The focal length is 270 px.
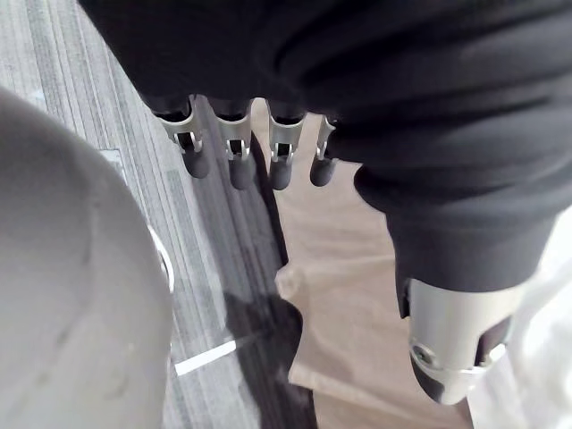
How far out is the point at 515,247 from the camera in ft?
0.20

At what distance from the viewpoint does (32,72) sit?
0.54m

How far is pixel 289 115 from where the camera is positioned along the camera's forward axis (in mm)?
140

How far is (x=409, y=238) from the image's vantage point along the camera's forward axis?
70 millimetres

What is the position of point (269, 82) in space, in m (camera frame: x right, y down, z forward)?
(-0.007, -0.040, 0.077)

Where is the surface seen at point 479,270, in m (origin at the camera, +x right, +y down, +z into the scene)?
(0.044, 0.011, 0.064)

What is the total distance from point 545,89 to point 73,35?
84.1 cm

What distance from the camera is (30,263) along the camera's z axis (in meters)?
0.12

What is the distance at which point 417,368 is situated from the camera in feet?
0.31

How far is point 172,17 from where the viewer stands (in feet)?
0.20

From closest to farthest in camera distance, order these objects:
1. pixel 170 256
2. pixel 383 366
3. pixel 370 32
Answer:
pixel 370 32 → pixel 383 366 → pixel 170 256

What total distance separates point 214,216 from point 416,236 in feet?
2.12

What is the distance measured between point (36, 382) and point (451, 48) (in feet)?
0.56

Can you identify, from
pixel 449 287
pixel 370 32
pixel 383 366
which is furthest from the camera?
pixel 383 366

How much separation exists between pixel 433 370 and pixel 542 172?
0.07 meters

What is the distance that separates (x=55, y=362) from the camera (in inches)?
4.57

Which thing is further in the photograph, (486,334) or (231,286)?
(231,286)

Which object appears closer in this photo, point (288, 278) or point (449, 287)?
point (449, 287)

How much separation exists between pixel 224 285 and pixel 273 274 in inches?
5.13

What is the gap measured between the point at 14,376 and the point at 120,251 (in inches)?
2.75

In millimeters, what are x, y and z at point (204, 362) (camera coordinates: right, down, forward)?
(-201, 314, 608)

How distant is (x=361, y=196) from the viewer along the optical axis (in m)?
0.08

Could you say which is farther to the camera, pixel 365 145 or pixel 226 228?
pixel 226 228
